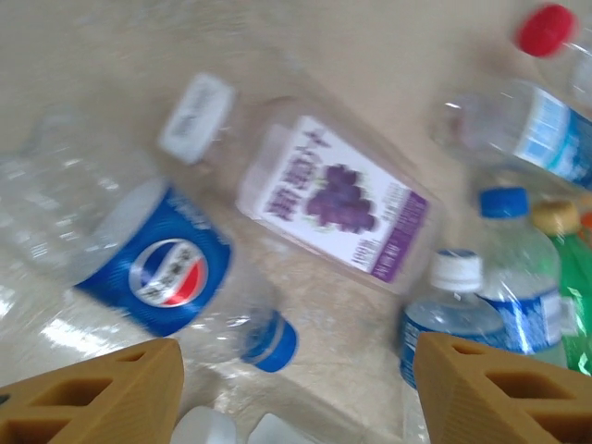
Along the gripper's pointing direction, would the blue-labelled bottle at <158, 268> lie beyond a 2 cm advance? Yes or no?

yes

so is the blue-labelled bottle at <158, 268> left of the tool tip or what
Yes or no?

yes

